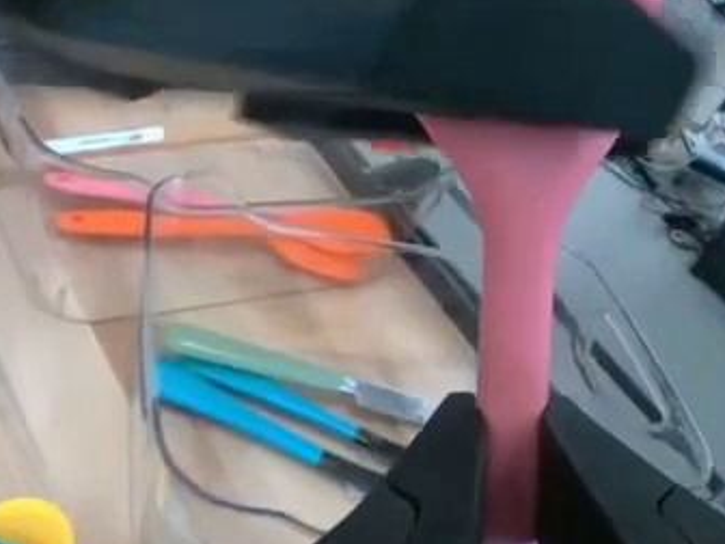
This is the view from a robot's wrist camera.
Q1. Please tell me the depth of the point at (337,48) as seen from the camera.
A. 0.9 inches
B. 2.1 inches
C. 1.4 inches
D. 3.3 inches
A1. D

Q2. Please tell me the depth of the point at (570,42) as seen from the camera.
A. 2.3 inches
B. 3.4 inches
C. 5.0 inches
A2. B

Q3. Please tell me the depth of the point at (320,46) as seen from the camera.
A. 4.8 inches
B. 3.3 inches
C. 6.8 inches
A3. B

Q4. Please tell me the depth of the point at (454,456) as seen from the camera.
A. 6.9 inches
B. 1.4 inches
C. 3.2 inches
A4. C

